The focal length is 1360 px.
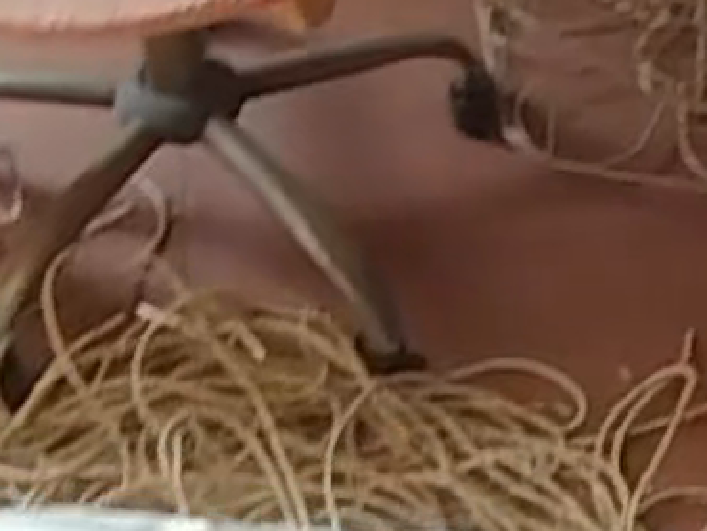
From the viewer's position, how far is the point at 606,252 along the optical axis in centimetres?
107.8

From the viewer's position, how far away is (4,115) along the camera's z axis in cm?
114.0

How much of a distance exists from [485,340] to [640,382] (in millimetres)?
133

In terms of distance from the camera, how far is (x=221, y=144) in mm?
973

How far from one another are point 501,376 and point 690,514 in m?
0.160

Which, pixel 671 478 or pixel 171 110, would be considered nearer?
pixel 671 478

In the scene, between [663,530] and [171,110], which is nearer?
[663,530]

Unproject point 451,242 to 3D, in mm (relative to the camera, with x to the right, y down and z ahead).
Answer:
(76, -17, 1086)

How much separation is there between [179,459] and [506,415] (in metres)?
0.235

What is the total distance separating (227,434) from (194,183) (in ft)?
0.898

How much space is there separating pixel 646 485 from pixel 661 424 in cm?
5.0

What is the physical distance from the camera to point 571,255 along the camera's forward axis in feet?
3.535

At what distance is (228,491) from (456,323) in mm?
271

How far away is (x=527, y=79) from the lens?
1178mm

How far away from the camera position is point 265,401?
0.912m

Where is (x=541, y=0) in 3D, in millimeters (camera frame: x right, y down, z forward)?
(162, -228, 1224)

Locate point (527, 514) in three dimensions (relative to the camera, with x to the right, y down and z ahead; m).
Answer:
(0.113, 0.161, 0.877)

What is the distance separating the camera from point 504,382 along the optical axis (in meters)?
0.957

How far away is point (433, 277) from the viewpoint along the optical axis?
1067 millimetres

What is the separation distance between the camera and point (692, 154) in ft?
3.610
